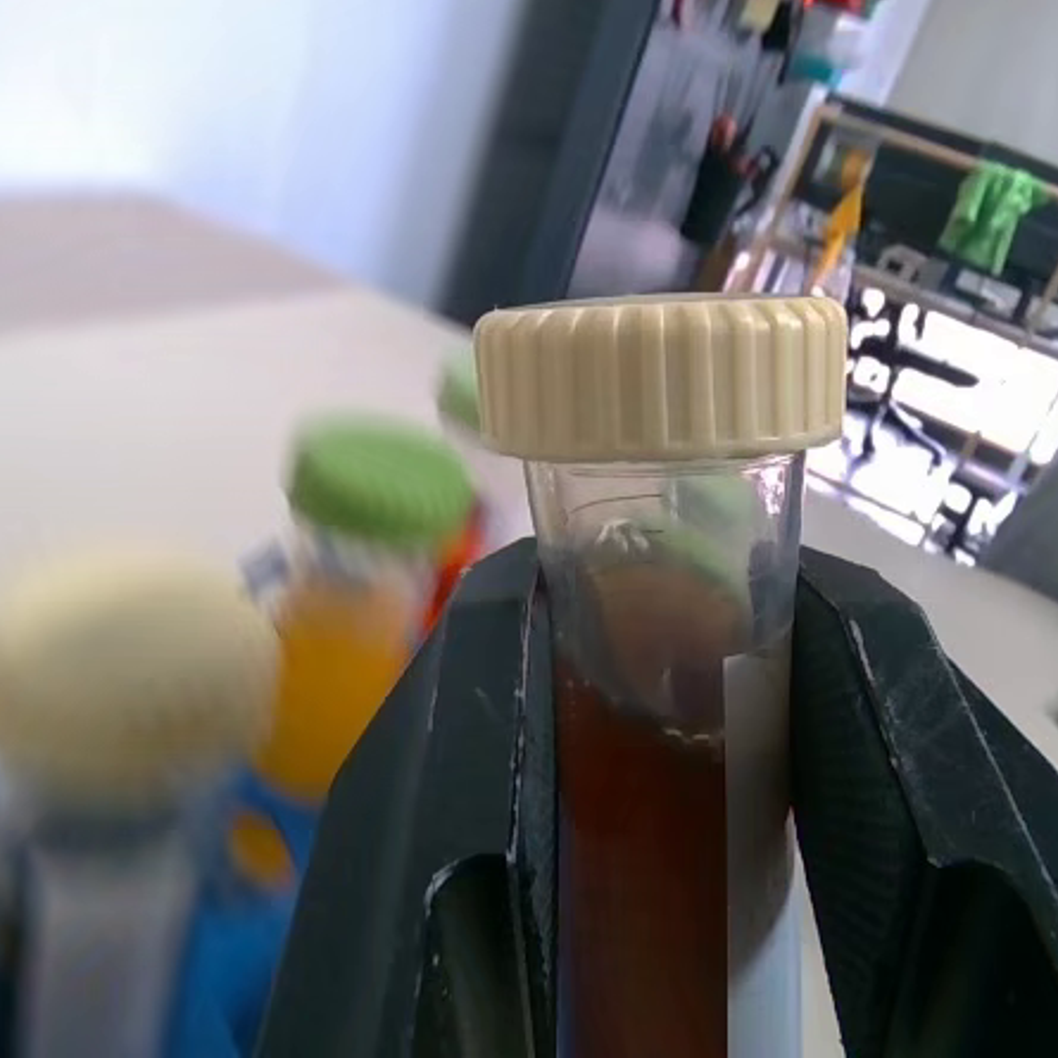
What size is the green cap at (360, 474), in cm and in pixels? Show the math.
True span ≈ 3.6 cm
Edge pixels: (292, 456), (471, 505)
Span in pixels = √((471 - 292)² + (505 - 456)²) = 186 px
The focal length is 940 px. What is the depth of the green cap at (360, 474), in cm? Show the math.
Depth = focal length × true span / span in pixels = 940 × 3.6 / 186 = 18.2 cm
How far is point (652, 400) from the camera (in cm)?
7.4
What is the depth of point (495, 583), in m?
0.084
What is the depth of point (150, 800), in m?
0.113
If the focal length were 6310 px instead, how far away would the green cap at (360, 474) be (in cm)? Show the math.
Depth = focal length × true span / span in pixels = 6310 × 3.6 / 186 = 122.1 cm
